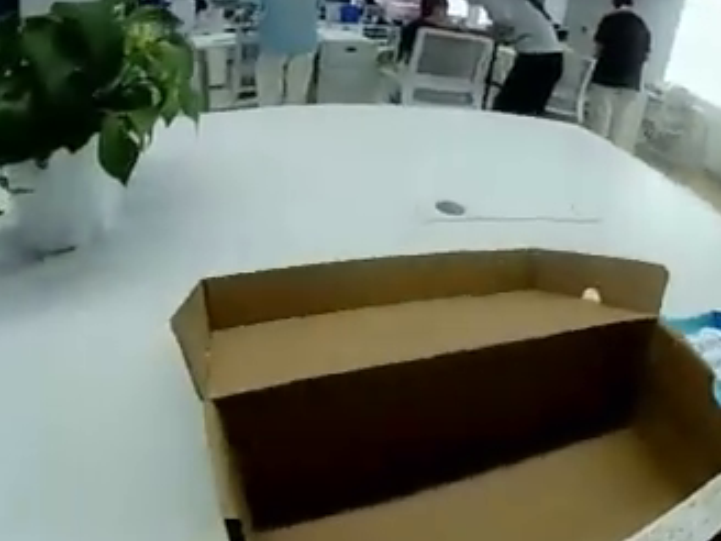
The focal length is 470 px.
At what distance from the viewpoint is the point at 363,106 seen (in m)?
1.040

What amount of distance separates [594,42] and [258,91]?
242.3 cm

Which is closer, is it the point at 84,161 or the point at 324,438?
the point at 324,438

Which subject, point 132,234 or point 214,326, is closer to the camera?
point 214,326

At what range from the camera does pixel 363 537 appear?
225 mm

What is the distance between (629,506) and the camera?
0.781 ft

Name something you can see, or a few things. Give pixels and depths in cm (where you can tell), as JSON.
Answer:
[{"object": "lid", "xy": [420, 319]}, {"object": "long white strip", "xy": [682, 524], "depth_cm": 16.5}, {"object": "potted plant", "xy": [56, 111], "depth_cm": 35.9}, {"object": "shoe box", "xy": [460, 484], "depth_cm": 25.6}]

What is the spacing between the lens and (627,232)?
601 mm

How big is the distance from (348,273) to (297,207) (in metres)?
0.223

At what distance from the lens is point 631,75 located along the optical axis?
2.856m

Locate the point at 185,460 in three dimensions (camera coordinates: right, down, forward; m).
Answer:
(-0.116, 0.116, 0.265)

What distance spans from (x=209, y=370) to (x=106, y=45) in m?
0.360

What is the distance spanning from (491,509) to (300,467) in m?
0.118

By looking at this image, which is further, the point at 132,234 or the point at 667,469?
the point at 132,234

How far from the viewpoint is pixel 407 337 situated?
26.6cm

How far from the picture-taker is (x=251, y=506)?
23.2 cm

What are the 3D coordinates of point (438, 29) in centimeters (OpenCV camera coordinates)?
(37.3, -132.3, 225.0)

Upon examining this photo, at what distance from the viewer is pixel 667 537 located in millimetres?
160
